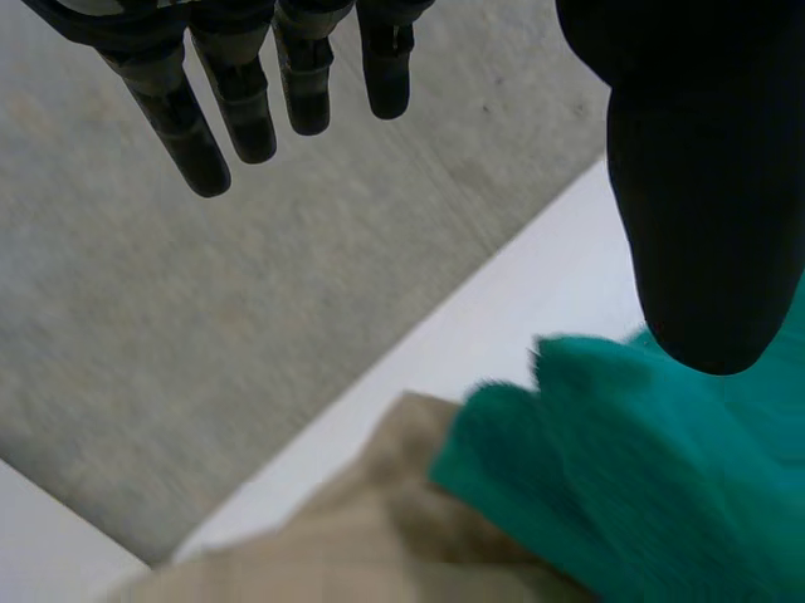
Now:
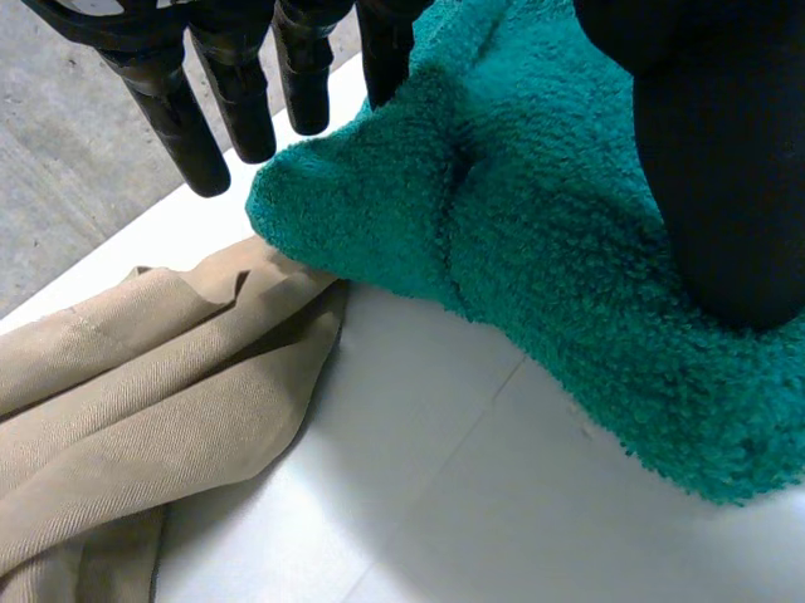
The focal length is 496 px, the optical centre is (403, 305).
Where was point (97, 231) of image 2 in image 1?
[492, 244]
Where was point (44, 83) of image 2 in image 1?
[467, 128]
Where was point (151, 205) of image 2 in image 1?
[530, 220]
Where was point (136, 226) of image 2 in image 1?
[524, 238]
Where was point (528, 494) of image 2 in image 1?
out of view
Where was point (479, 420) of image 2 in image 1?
out of view
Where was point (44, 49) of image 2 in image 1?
[470, 102]
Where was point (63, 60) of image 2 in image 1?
[480, 109]
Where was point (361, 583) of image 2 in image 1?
out of view
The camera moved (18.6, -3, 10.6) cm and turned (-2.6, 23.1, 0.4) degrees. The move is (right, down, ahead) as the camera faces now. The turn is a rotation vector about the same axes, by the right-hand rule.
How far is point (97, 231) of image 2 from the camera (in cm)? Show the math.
In image 1: (492, 244)
Lens distortion: small
Corrected for the turn = (492, 244) rotated by (2.6, -23.1, -0.4) degrees = (289, 220)
Parallax in x = 289 - 97 = 192 px
Pixels from centre = 289 - 403 = -114 px
Depth = (focal length × move right - pixels from centre × move ahead) / parallax = (496 × 18.6 - (-114) × 10.6) / 192 = (9225.6 - (-1208.4)) / 192 = 10434 / 192 = 54.3 cm
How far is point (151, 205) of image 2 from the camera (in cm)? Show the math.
In image 1: (530, 220)
Lens distortion: small
Corrected for the turn = (530, 220) rotated by (2.6, -23.1, -0.4) degrees = (326, 198)
Parallax in x = 326 - 151 = 175 px
Pixels from centre = 326 - 403 = -77 px
Depth = (focal length × move right - pixels from centre × move ahead) / parallax = (496 × 18.6 - (-77) × 10.6) / 175 = (9225.6 - (-816.2)) / 175 = 10041.8 / 175 = 57.4 cm
